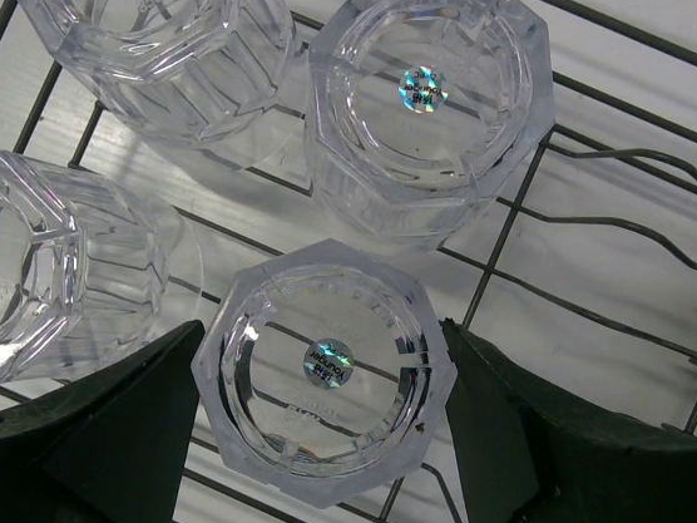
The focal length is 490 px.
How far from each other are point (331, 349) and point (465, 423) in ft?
0.13

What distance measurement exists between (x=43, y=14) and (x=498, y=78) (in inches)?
4.95

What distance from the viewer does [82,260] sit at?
0.452 feet

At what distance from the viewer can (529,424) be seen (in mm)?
79

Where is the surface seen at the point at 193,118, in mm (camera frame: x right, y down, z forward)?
(-52, -48, 166)

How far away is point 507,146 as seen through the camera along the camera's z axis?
0.433 ft

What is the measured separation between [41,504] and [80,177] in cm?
11.8

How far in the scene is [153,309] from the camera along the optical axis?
0.626 feet

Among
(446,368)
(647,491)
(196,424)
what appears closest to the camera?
(647,491)

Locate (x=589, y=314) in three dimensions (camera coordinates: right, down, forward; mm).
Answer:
(99, 22, 202)

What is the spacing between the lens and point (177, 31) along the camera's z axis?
0.14 metres

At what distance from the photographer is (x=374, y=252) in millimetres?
239

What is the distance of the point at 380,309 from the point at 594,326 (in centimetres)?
15.7

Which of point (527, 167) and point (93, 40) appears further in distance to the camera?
point (527, 167)

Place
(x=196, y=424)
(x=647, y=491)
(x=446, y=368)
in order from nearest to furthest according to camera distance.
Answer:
(x=647, y=491)
(x=446, y=368)
(x=196, y=424)

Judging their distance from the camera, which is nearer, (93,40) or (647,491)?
(647,491)

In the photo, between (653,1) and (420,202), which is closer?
(420,202)

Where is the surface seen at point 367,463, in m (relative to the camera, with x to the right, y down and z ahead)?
(0.005, 0.050, 0.121)

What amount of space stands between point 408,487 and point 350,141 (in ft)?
0.58

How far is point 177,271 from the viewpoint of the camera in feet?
0.78

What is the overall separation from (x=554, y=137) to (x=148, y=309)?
20.3 cm

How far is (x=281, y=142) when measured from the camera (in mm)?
243

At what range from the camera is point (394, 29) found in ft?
0.44
